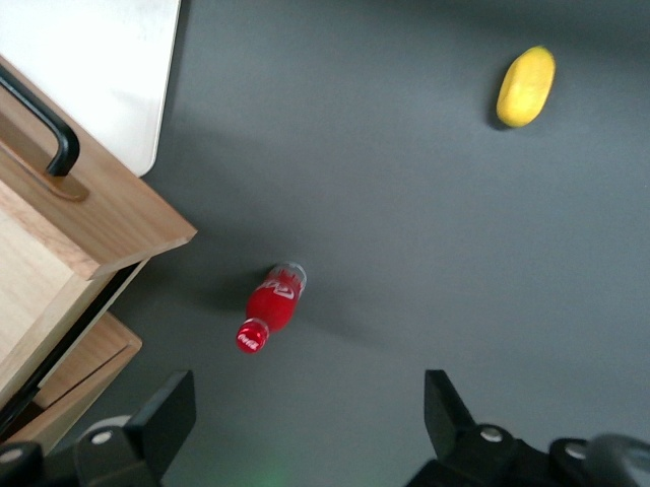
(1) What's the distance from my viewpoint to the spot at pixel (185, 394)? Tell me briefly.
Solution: 13.6 cm, roughly.
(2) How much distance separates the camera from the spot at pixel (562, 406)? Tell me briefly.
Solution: Estimated at 56.9 cm.
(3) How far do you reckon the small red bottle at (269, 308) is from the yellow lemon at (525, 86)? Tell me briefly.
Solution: I get 37.1 cm.
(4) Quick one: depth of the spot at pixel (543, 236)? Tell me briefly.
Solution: That's 51.6 cm.
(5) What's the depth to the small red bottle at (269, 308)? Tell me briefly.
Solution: Roughly 41.7 cm.
